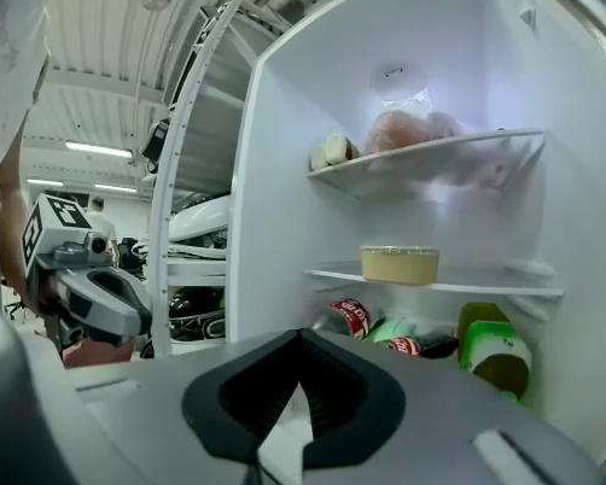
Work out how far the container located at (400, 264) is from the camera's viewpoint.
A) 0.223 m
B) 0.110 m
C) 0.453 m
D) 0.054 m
A
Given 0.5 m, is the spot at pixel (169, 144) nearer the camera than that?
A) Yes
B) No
A
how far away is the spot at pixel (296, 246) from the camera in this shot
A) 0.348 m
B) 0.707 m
A
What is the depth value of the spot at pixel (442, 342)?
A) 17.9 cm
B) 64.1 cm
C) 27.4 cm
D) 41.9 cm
C
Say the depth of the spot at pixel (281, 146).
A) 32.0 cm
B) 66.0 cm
A
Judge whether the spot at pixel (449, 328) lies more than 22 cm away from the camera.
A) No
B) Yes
B
